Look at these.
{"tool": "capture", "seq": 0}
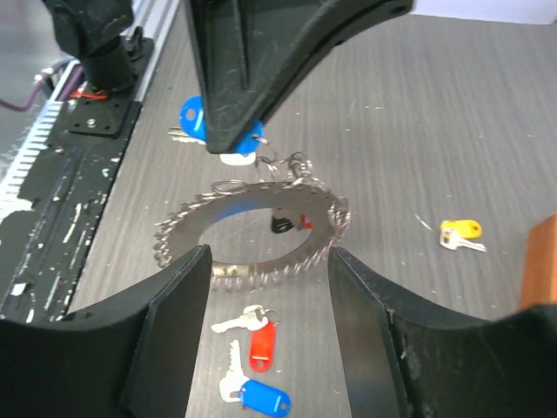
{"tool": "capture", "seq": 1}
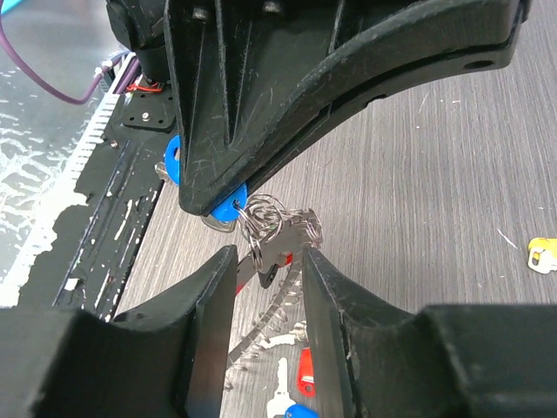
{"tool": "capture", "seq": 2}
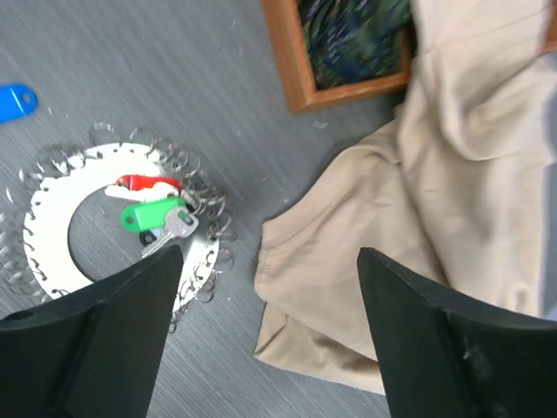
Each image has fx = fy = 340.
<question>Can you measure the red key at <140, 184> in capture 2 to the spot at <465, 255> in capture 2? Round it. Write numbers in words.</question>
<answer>twenty-four centimetres</answer>
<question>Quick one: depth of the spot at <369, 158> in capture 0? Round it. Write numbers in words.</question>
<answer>forty-five centimetres</answer>
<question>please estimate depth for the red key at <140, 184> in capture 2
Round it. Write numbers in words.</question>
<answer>twenty-six centimetres</answer>
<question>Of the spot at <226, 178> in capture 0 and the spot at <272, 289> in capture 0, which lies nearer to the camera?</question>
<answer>the spot at <272, 289> in capture 0</answer>
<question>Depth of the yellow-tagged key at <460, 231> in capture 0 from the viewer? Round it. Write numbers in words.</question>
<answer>forty centimetres</answer>
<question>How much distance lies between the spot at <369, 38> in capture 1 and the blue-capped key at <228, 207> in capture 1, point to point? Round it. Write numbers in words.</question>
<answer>eight centimetres</answer>
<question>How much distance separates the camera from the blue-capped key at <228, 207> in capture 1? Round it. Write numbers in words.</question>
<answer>fourteen centimetres</answer>
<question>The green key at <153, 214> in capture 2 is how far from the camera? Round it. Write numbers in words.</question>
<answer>twenty-six centimetres</answer>
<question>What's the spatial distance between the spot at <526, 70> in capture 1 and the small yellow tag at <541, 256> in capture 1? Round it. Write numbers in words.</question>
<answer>twenty-seven centimetres</answer>
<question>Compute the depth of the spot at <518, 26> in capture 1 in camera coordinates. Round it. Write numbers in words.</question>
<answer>nine centimetres</answer>
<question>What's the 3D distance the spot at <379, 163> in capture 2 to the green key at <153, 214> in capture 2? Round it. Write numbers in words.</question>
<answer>nineteen centimetres</answer>
